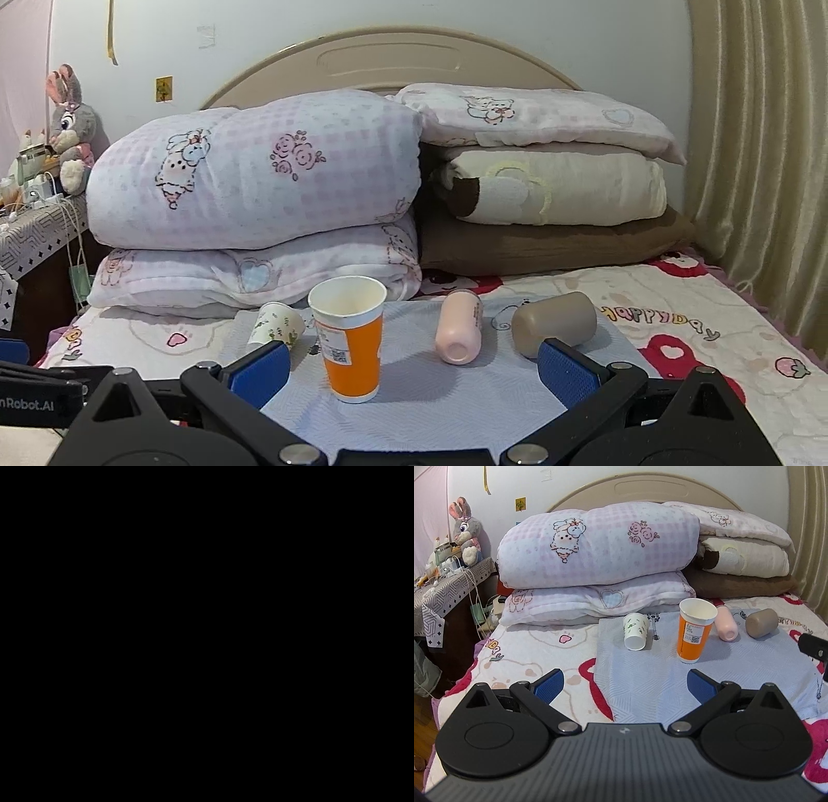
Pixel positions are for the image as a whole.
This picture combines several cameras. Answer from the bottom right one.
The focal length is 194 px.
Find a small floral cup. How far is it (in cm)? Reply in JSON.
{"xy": [635, 631], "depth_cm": 47.2}
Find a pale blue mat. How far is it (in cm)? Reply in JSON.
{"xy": [647, 680], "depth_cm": 40.7}
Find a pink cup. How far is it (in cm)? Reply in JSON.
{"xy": [727, 626], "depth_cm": 46.7}
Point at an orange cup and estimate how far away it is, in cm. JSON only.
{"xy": [695, 634], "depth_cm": 37.9}
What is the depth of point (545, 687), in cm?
11.1
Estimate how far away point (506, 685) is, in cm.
40.6
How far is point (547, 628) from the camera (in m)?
0.606
